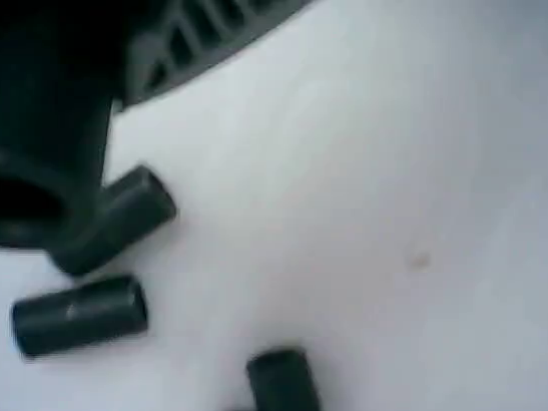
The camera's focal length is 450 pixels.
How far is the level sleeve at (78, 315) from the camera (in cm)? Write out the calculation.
Real size ≈ 3.3 cm
Endpoints: (72, 288), (86, 345)
Size in pixels = √((86 − 72)² + (345 − 288)²) = 59 px
Distance = focal length × real size / size in pixels = 450 × 3.3 / 59 = 25.2 cm
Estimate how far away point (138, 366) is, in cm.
26.9
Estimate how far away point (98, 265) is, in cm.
27.6
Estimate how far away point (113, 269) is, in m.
0.283
